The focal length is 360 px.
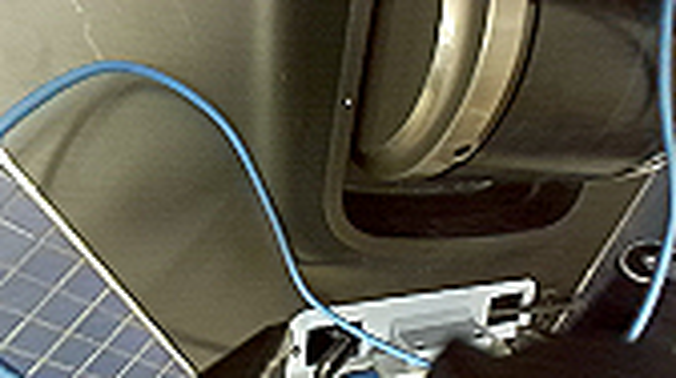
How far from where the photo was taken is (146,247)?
180 millimetres

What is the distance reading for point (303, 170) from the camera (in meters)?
0.192

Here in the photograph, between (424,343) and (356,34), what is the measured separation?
0.651 feet

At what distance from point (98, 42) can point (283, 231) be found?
12.3 centimetres

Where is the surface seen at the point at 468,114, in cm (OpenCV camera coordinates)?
(5.0, -3.1, 13.1)

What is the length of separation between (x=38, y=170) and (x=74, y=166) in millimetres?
13

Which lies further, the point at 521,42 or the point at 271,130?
the point at 271,130

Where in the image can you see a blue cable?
[247, 162]

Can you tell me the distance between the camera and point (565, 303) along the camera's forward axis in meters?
0.322

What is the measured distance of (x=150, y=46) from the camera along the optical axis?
16.2cm

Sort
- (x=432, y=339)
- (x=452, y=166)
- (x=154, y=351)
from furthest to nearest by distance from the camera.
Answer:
(x=154, y=351), (x=432, y=339), (x=452, y=166)

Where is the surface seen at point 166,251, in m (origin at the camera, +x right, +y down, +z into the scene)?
(-0.085, 0.027, 0.185)

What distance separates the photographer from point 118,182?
0.555 ft

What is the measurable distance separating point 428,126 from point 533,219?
17.9 centimetres

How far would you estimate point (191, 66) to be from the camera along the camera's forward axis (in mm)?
170

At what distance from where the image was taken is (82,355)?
518mm

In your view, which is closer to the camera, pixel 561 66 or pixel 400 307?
pixel 561 66

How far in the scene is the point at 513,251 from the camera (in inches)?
11.33
